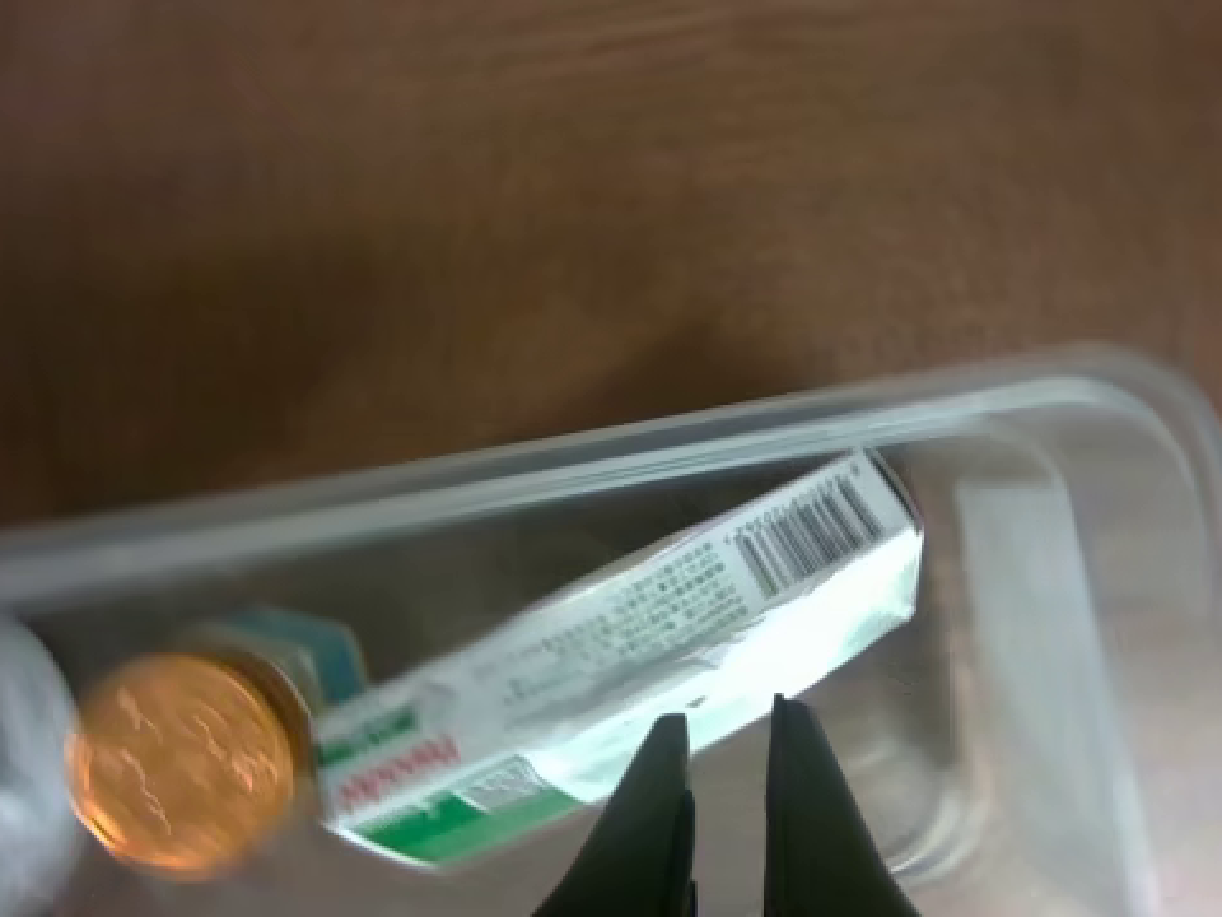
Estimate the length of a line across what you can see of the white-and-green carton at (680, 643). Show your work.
True size ~ 12.5 cm
Endpoints: (328, 824), (917, 522)
Apparent size = sqrt((917 - 328)**2 + (824 - 522)**2) = 662 px
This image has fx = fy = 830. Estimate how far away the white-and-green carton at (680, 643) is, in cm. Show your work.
Depth = focal length * true size / apparent size = 830 * 12.5 / 662 = 15.7 cm
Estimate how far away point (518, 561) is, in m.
0.209
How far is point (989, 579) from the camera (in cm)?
21.8
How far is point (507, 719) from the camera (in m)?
0.155
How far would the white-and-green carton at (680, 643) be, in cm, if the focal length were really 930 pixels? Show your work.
Depth = focal length * true size / apparent size = 930 * 12.5 / 662 = 17.6 cm
